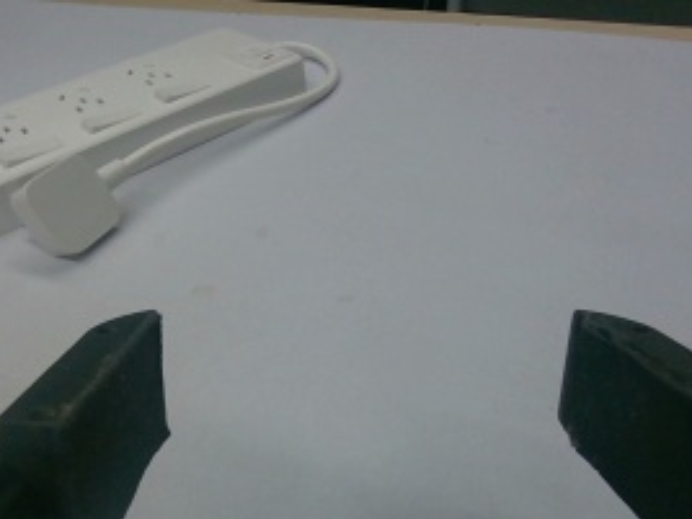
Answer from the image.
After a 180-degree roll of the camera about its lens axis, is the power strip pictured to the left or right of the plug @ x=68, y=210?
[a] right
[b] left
b
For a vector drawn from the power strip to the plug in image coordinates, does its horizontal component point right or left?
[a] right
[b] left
b
